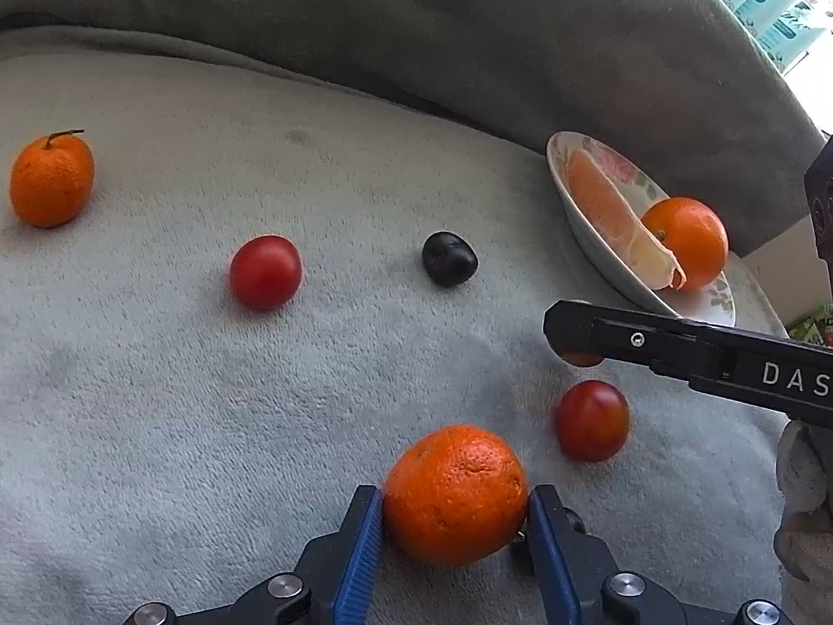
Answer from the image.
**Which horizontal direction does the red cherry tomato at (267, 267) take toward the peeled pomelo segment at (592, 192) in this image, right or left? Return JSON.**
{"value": "right"}

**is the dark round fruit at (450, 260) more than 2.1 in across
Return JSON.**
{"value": false}

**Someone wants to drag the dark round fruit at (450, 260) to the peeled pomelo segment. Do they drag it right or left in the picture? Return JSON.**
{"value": "right"}

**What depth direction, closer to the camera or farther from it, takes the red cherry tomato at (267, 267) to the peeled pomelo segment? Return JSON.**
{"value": "farther"}

